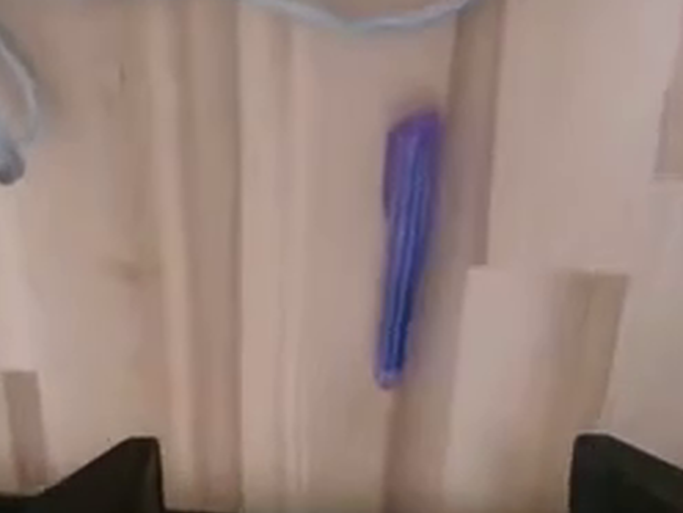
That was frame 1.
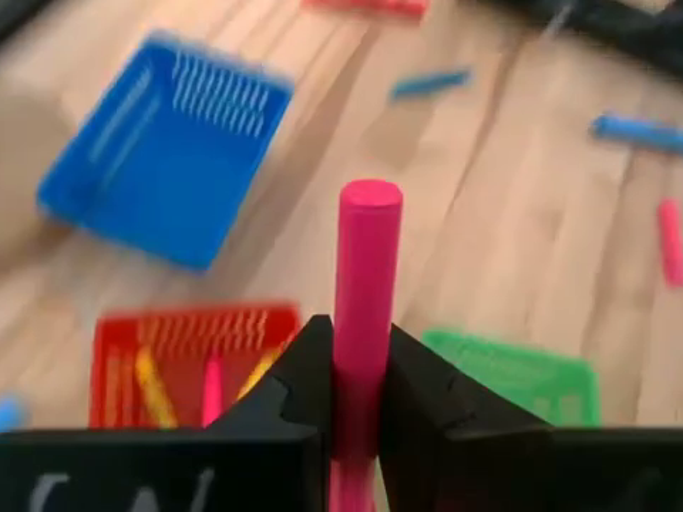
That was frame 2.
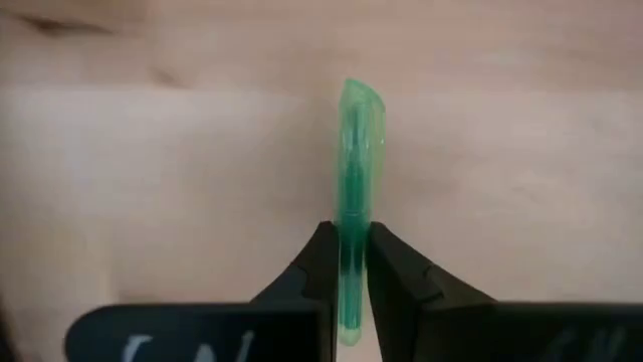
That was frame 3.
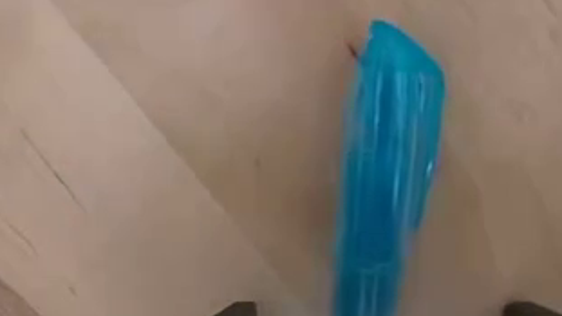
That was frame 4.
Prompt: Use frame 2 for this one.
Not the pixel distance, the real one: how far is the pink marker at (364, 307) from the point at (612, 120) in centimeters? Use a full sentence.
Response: The vector from the pink marker at (364, 307) to the point at (612, 120) has a length of 47.8 centimeters.

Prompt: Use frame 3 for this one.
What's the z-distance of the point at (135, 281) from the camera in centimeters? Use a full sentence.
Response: Relative to the camera, the point at (135, 281) sits at a depth of 12.8 centimeters.

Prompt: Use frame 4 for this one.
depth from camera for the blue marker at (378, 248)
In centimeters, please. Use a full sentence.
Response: The distance from the camera to the blue marker at (378, 248) is 9.1 centimeters.

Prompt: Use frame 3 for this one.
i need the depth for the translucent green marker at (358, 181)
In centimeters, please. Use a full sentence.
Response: The estimated depth of the translucent green marker at (358, 181) from the camera is 9.0 centimeters.

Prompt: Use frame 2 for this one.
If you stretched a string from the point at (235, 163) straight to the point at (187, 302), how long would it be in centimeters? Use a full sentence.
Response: The Euclidean distance from the point at (235, 163) to the point at (187, 302) measures 11.8 centimeters.

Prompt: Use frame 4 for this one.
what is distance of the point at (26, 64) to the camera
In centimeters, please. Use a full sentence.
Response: Measured from the camera, the point at (26, 64) is 9.9 centimeters away.

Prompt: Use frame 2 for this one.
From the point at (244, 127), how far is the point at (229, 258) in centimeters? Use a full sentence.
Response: The distance separating the point at (244, 127) and the point at (229, 258) is roughly 11.0 centimeters.

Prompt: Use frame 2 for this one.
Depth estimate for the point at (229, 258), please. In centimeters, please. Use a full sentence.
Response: The distance between the lens and the point at (229, 258) is 33.1 centimeters.

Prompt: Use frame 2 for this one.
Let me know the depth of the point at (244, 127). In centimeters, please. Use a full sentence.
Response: The z-distance from the camera to the point at (244, 127) is 36.5 centimeters.

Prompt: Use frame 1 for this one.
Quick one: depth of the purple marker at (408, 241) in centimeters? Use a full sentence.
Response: The camera sees the purple marker at (408, 241) at a depth of 25.5 centimeters.

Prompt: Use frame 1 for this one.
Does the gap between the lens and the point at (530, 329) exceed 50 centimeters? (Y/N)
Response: N.

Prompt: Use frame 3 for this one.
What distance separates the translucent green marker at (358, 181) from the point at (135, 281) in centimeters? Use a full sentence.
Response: The actual distance between the translucent green marker at (358, 181) and the point at (135, 281) is close to 10.0 centimeters.

